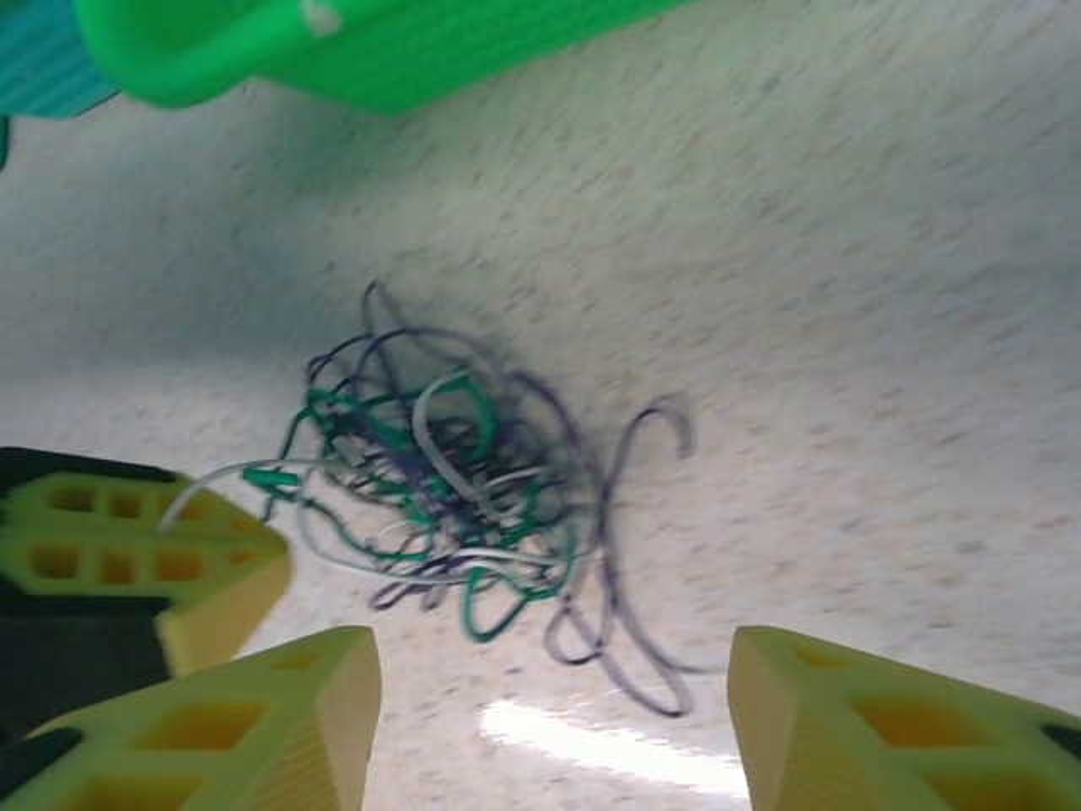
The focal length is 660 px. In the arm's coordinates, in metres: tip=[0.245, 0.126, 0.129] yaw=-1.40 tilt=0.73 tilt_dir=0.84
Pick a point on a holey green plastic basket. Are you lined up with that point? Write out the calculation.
Holey green plastic basket: pixel (377, 54)
Spot straight below the gripper: (746, 558)
Gap right in the picture ≈ -0.093 m
Gap up in the picture ≈ 0.156 m
Picture right, in the arm's axes = (cos(yaw), sin(yaw)) = (cos(-1.40), sin(-1.40)) = (0.170, -0.985)
Picture up, in the arm's axes = (-sin(yaw), cos(yaw)) = (0.985, 0.170)
Move = gap right × picture right + gap up × picture up = -0.093 × (0.170, -0.985) + 0.156 × (0.985, 0.170) = (0.138, 0.118) m
Target = tip + move = (0.245, 0.126) + (0.138, 0.118) = (0.383, 0.244) m
Distance to move = √(0.138² + 0.118²) = 0.182 m
Lined up (within 0.02 m)? 0.182 ≥ 0.02, so no
